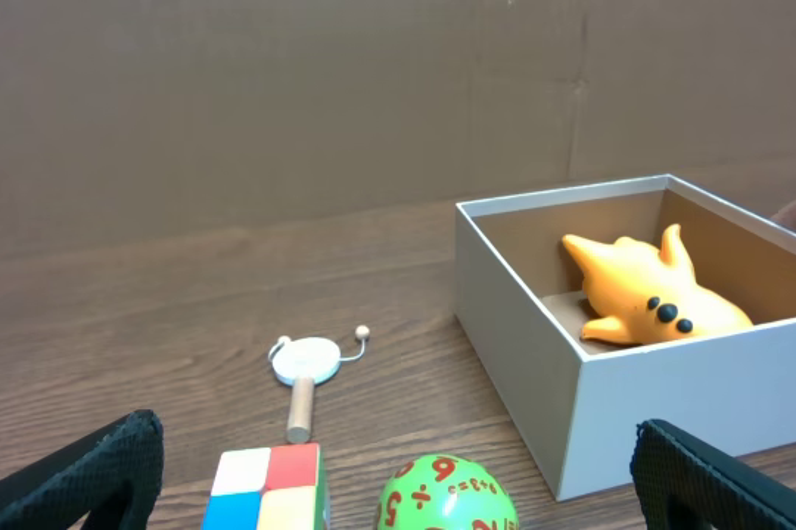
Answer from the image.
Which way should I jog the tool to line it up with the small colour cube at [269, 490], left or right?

Left.

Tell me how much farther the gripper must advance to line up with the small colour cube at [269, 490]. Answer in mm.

About 82 mm.

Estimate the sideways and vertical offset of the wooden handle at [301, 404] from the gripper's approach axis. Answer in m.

0.066 m left, then 0.146 m down.

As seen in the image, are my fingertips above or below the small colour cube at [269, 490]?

Above.

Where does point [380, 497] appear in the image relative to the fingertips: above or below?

Below.

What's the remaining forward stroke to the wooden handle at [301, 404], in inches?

About 6.7 in.

